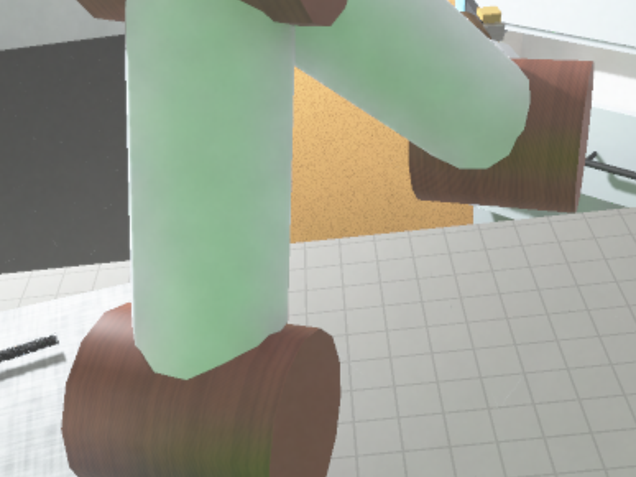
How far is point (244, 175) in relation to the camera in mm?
409

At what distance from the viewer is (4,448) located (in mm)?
686

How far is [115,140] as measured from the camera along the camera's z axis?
9.272 ft

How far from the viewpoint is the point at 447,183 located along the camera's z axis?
24.25 inches

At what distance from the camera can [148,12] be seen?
1.303ft

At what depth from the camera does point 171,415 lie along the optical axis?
1.369 ft

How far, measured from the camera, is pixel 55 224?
2.433 m

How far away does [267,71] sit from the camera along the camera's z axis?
40.7 centimetres
